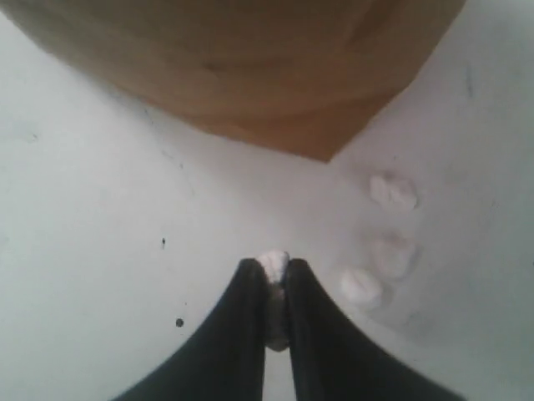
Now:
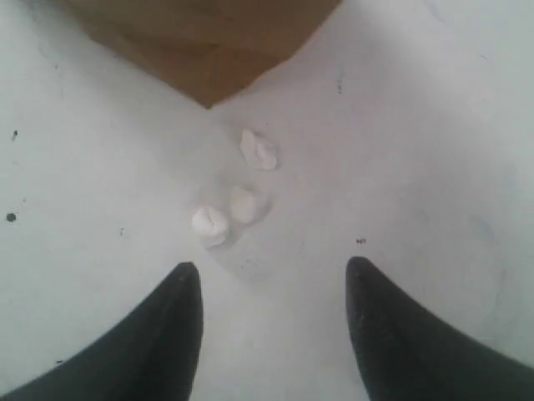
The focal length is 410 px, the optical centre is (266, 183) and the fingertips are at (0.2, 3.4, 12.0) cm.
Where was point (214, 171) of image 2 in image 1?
[349, 227]
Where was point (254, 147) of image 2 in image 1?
[387, 192]
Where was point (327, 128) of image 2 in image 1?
[466, 145]
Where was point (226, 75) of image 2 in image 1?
[339, 128]
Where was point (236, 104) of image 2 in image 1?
[355, 146]
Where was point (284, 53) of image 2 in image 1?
[398, 87]
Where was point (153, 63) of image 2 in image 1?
[265, 139]
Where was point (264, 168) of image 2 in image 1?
[402, 211]
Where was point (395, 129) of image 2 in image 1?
out of view
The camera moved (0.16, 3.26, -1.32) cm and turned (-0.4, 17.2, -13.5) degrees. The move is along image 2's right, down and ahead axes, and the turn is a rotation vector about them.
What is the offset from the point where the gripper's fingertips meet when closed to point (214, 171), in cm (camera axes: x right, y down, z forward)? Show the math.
Same point in image 1: (349, 227)
Lens distortion: small
Without the rotation = (349, 227) rotated by (0.4, -17.2, 13.5) degrees = (214, 227)
Parallax in y = 227 - 171 = 56 px
Pixels from centre = 227 - 183 = 44 px
Depth = (focal length · move down - pixels from centre · move ahead) / parallax = (410 · 3.26 - 44 · (-1.32)) / 56 = (1336.6 - (-58.08)) / 56 = 1394.68 / 56 = 24.9 cm
Right of the camera = (x - centre x) · depth / focal length = (214 - 266) · 24.9 / 410 = -3.2 cm
Down from the camera = (y - centre y) · depth / focal length = (171 - 183) · 24.9 / 410 = -0.7 cm
Offset = (right, down, depth) - fingertips = (-3.2, -0.7, 24.9) - (0.2, 3.4, 12.0) = (-3.4, -4.1, 12.9) cm
Would the fingertips close on that exact spot? no
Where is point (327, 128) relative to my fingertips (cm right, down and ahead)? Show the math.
Same point in image 1: (466, 145)
Lens distortion: small
Without the rotation = (466, 145) rotated by (0.4, -17.2, 13.5) degrees = (334, 175)
Parallax in y = 175 - 128 = 47 px
Pixels from centre = 175 - 183 = -8 px
Depth = (focal length · move down - pixels from centre · move ahead) / parallax = (410 · 3.26 - (-8) · (-1.32)) / 47 = (1336.6 - 10.56) / 47 = 1326.04 / 47 = 28.2 cm
Right of the camera = (x - centre x) · depth / focal length = (327 - 266) · 28.2 / 410 = 4.2 cm
Down from the camera = (y - centre y) · depth / focal length = (128 - 183) · 28.2 / 410 = -3.8 cm
Offset = (right, down, depth) - fingertips = (4.2, -3.8, 28.2) - (0.2, 3.4, 12.0) = (4.0, -7.2, 16.2) cm
Would the fingertips close on that exact spot? no
